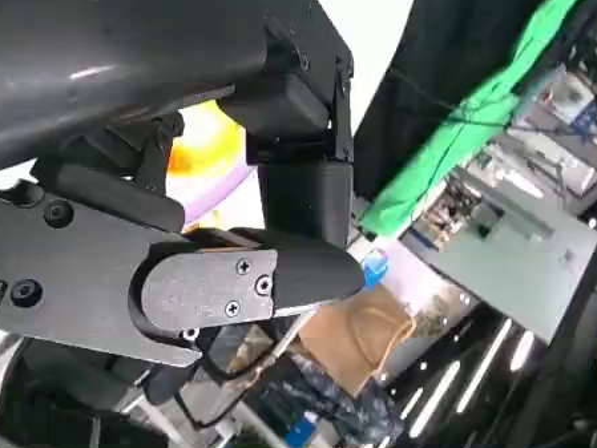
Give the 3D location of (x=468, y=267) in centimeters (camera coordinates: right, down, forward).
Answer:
(46.8, 12.1, 147.0)

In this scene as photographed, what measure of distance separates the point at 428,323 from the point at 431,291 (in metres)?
0.391

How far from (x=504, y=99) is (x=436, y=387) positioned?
17.509ft

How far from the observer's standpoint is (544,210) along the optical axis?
161.1 centimetres

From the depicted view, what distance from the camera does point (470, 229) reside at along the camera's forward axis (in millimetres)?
1568

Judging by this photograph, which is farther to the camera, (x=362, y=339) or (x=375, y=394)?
(x=375, y=394)

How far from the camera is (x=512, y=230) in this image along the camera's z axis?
157.4 cm

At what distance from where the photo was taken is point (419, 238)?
7195 millimetres

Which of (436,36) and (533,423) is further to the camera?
(533,423)

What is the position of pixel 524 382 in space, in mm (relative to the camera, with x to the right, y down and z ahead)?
(2096, 1476, 4966)

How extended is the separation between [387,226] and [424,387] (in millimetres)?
5393

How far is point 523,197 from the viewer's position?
1630 mm

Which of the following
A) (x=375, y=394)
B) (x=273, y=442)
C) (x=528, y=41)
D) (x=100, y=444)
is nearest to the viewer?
(x=100, y=444)

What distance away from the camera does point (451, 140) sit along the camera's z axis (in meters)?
0.945

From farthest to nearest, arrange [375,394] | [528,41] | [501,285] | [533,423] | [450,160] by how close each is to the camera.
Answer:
1. [533,423]
2. [375,394]
3. [501,285]
4. [450,160]
5. [528,41]

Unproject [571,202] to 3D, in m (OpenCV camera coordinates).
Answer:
(3.015, -0.239, 5.899)

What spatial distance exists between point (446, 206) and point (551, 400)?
3.297 meters

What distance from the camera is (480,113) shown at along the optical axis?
3.092 ft

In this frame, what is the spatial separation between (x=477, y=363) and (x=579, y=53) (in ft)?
16.322

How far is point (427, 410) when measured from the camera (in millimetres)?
5765

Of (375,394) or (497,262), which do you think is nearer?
(497,262)

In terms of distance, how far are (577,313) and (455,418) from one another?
1546 mm

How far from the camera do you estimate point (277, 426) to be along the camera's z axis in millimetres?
5664
